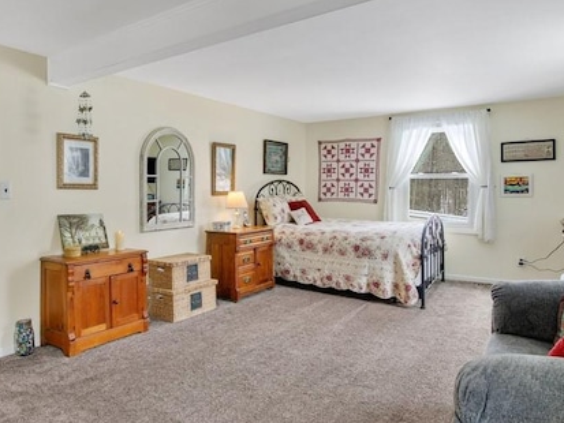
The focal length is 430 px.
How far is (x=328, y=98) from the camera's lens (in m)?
5.15

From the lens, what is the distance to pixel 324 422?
2.29m

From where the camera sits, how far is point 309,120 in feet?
22.3

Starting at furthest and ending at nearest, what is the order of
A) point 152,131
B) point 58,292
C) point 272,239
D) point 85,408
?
point 272,239, point 152,131, point 58,292, point 85,408

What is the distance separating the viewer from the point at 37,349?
10.2ft

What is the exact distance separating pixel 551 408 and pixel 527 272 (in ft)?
16.4

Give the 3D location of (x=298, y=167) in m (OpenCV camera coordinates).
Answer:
(0.24, -0.71, 6.87)

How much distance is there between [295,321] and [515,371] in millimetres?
2858

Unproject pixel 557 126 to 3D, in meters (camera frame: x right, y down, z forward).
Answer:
(3.19, -1.01, 5.39)

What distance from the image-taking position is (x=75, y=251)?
127 inches

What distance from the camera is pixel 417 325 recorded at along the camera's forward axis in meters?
4.02

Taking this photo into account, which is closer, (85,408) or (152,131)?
(85,408)

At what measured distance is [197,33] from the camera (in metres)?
2.45

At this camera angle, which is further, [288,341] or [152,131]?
[152,131]

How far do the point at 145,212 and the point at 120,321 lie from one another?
1144mm

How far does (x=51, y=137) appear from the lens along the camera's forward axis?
330 cm

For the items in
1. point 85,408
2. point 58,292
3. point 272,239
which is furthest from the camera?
point 272,239

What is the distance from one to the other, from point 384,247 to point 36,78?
365cm

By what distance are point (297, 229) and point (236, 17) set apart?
133 inches

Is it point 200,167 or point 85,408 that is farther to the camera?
point 200,167

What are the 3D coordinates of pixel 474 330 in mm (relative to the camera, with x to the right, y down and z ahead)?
(1616, 1012, 3886)

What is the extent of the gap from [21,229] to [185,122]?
2.10 m

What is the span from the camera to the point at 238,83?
434 centimetres
